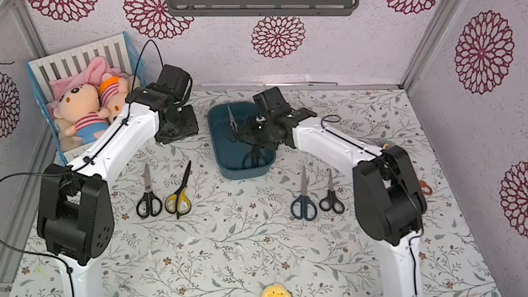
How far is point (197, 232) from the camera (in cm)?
92.2
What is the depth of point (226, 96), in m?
1.224
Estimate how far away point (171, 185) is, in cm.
101.2
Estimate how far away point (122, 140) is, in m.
0.578
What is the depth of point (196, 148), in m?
1.088
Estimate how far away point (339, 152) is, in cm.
62.9
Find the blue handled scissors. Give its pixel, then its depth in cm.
(302, 207), 96.2 cm
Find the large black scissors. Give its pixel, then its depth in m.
(149, 204), 0.968 m
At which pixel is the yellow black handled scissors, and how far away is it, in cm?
(179, 203), 96.7 cm
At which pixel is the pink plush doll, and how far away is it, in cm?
(75, 99), 98.5 cm
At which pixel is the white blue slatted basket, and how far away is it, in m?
(80, 90), 0.995 m
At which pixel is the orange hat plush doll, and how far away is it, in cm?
(113, 90), 104.2 cm
